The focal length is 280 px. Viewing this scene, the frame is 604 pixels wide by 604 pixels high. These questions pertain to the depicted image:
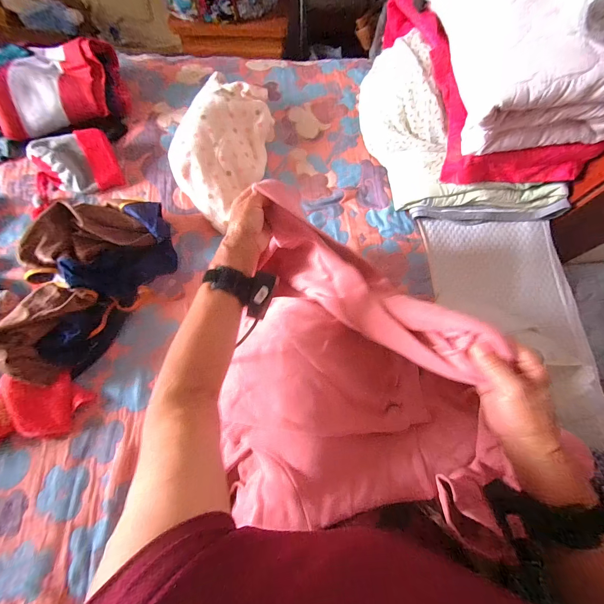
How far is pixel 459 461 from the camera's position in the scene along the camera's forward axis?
44.4 centimetres

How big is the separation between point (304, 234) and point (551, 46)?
0.475 m

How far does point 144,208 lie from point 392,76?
2.003 ft

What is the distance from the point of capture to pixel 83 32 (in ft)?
3.791

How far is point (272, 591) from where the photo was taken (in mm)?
190

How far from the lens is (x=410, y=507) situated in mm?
407

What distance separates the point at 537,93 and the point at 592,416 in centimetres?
57.7

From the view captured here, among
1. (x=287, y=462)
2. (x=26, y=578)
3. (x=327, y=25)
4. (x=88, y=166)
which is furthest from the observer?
(x=327, y=25)

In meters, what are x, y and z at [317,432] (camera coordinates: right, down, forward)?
(0.024, 0.196, 0.414)

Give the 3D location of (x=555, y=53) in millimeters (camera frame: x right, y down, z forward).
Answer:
(390, -383, 424)

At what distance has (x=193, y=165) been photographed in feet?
2.015

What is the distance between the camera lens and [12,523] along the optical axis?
48.2 cm

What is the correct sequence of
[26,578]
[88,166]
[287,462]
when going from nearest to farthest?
[287,462], [26,578], [88,166]

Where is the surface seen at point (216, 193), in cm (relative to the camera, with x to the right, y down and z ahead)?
(-19.5, -24.5, 62.6)

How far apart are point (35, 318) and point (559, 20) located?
0.978 metres

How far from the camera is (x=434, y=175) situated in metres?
0.627

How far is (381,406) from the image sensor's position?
18.47 inches

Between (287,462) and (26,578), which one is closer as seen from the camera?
(287,462)

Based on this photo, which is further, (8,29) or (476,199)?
(8,29)

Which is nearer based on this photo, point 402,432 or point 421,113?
point 402,432

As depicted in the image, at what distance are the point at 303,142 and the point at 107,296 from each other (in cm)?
61.3

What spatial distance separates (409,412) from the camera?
0.475 m

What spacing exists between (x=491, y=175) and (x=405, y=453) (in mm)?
577
